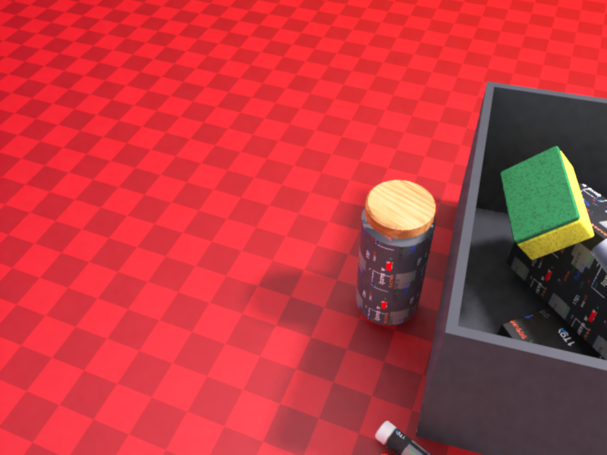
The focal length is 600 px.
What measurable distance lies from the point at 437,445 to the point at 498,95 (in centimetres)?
33.7

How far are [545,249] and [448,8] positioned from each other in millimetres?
643

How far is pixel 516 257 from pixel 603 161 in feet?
0.434

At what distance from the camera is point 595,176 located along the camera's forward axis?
2.044 feet

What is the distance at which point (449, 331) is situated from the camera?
1.308 ft

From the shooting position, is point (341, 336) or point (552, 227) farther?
point (341, 336)

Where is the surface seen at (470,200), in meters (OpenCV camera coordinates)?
(0.134, -0.022, 0.480)

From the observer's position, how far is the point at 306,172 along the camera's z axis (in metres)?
0.756

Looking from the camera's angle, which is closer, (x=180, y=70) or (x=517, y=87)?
(x=517, y=87)

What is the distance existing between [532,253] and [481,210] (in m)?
0.182

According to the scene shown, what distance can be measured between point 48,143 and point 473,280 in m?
0.580

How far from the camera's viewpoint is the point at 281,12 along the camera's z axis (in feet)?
3.378

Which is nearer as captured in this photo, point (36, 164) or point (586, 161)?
point (586, 161)

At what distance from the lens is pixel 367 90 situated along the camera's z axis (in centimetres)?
87.1

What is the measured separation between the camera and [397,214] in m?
0.501

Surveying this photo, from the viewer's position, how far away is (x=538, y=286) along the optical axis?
0.583 metres

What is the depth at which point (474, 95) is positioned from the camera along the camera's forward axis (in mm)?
857

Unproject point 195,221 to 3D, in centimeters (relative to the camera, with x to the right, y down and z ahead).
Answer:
(-12.8, -0.7, 70.4)

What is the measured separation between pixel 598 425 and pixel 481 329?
174 millimetres

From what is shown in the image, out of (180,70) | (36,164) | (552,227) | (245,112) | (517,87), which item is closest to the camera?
(552,227)

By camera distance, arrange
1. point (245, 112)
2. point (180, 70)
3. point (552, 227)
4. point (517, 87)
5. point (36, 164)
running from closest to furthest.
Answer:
point (552, 227) → point (517, 87) → point (36, 164) → point (245, 112) → point (180, 70)

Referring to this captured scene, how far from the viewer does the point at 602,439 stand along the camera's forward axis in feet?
1.437

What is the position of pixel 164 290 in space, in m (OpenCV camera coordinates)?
(-0.149, 0.067, 0.638)
